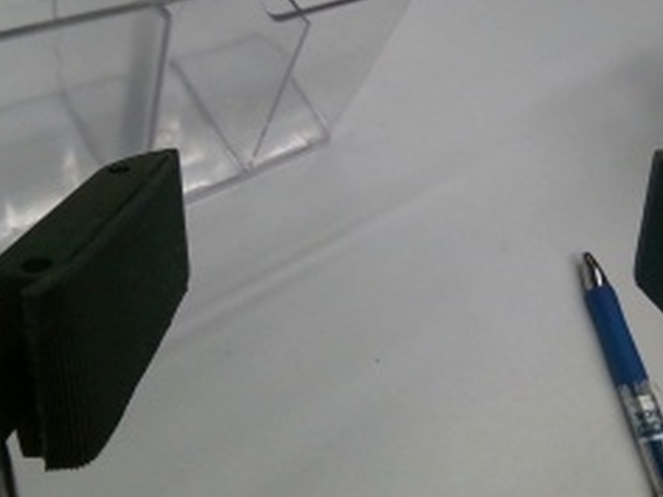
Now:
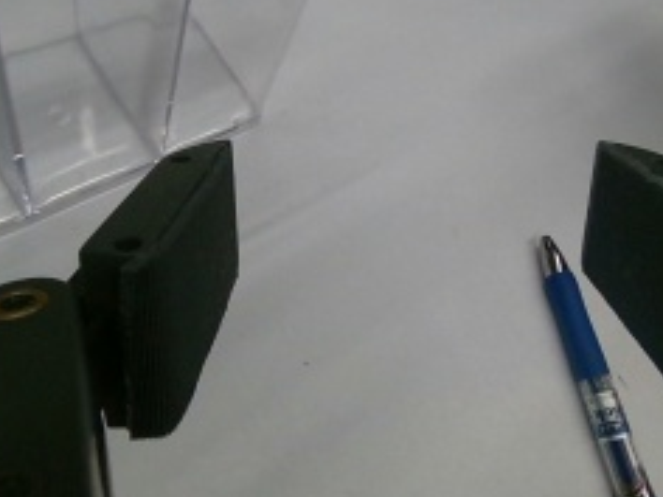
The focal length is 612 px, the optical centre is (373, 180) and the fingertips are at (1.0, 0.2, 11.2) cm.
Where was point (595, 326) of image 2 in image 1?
[635, 336]
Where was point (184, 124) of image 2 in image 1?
[267, 142]
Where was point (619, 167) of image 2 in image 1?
out of view
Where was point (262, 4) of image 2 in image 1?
[356, 38]
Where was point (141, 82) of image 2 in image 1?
[232, 103]
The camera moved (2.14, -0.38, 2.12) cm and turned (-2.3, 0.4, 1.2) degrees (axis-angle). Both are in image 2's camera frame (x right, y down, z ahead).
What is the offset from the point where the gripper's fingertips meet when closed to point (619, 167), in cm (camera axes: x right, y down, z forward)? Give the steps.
Match in image 1: out of view, so can't triangulate
Depth by eye ≈ 9.7 cm
Right of the camera = (x - centre x) · depth / focal length = (619 - 373) · 9.7 / 612 = 3.9 cm
Down from the camera = (y - centre y) · depth / focal length = (167 - 180) · 9.7 / 612 = -0.2 cm
From the fingertips = (right, down, depth) - fingertips = (3.9, -0.2, 9.7) - (1.0, 0.2, 11.2) = (2.9, -0.4, -1.5) cm
Would closing now pinch that exact spot? maybe
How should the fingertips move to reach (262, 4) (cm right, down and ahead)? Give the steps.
Match in image 1: (356, 38)
Lens distortion: small
Without the rotation = (356, 38) rotated by (2.3, -0.4, -1.2) degrees = (348, 12)
Disparity in x = 348 - 262 = 86 px
Pixels from centre = 348 - 373 = -25 px
Depth = (focal length · move right - pixels from centre · move ahead) / disparity = (612 · 2.14 - (-25) · 2.12) / 86 = (1309.68 - (-53)) / 86 = 1362.68 / 86 = 15.8 cm
Right of the camera = (x - centre x) · depth / focal length = (262 - 373) · 15.8 / 612 = -2.9 cm
Down from the camera = (y - centre y) · depth / focal length = (4 - 180) · 15.8 / 612 = -4.5 cm
From the fingertips = (right, down, depth) - fingertips = (-2.9, -4.5, 15.8) - (1.0, 0.2, 11.2) = (-3.9, -4.7, 4.6) cm
Would closing now pinch that exact spot? no
